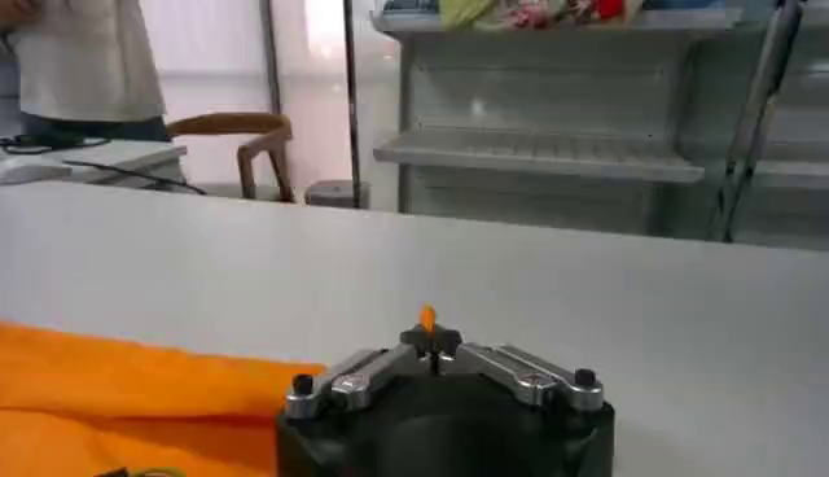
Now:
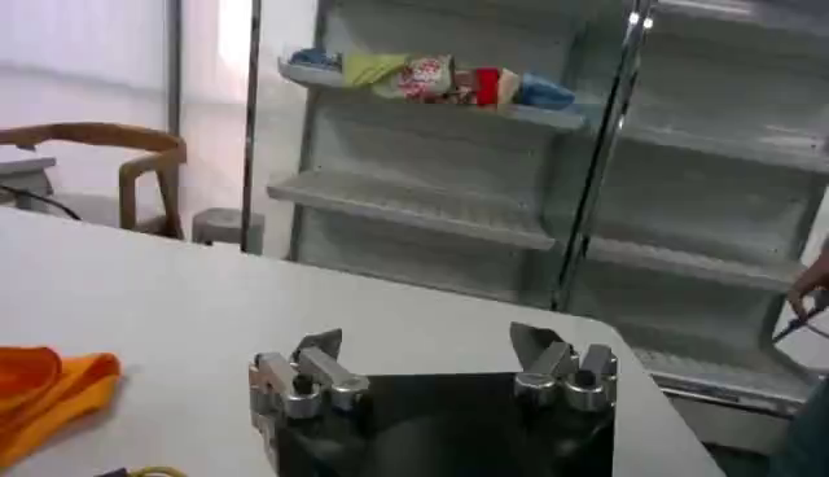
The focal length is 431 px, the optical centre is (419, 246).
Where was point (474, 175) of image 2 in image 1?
[592, 109]
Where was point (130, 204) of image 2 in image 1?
[249, 184]
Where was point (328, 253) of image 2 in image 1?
[437, 213]
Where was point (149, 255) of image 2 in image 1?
[283, 222]
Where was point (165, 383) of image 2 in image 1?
[328, 349]
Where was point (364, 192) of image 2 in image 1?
[472, 143]
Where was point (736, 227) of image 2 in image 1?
out of view
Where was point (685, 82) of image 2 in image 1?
out of view
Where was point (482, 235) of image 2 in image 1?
[611, 173]
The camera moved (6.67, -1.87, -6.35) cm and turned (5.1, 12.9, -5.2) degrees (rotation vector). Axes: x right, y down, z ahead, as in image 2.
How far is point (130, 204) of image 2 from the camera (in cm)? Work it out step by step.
In image 1: (249, 184)
Lens distortion: small
Corrected for the turn = (249, 184) rotated by (-5.1, -12.9, 5.2) degrees = (132, 196)
Shift in y = 196 - 204 = -8 px, too small to triangulate
Depth by eye: about 140.8 cm
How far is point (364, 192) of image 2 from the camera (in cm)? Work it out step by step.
In image 1: (472, 143)
Lens distortion: small
Corrected for the turn = (472, 143) rotated by (-5.1, -12.9, 5.2) degrees = (382, 184)
Shift in x = 382 - 364 = 18 px
Pixels from centre = 382 - 419 = -37 px
Depth = (focal length * move right - pixels from centre * move ahead) / shift = (431 * 6.67 - (-37) * (-6.35)) / 18 = (2874.77 - 234.95) / 18 = 2639.82 / 18 = 146.7 cm
